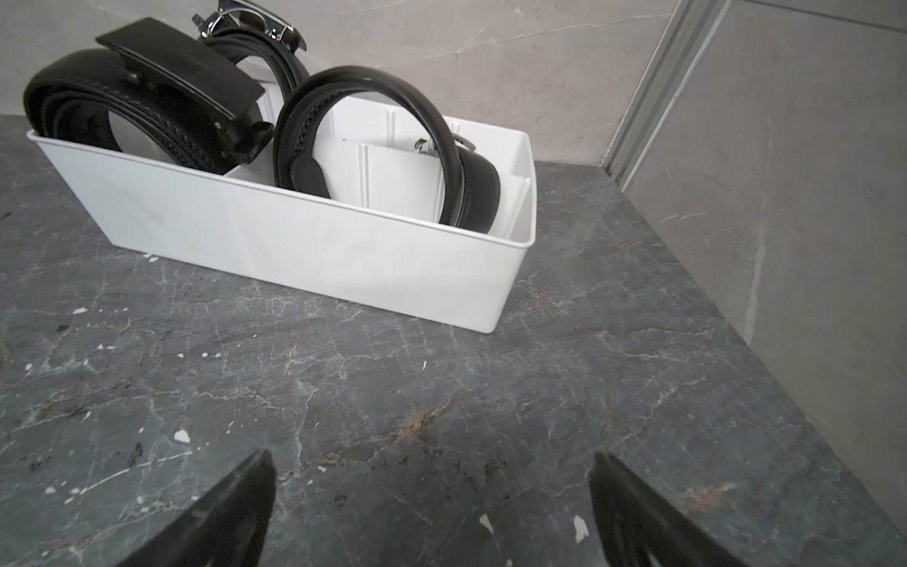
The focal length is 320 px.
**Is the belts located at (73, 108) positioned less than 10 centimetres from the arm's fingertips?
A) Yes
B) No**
B

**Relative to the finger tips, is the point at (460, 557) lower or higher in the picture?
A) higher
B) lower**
B

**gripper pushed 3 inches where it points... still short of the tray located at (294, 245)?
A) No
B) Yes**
B

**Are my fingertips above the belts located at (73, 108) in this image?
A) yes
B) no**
B

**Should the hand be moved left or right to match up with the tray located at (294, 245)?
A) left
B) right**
A

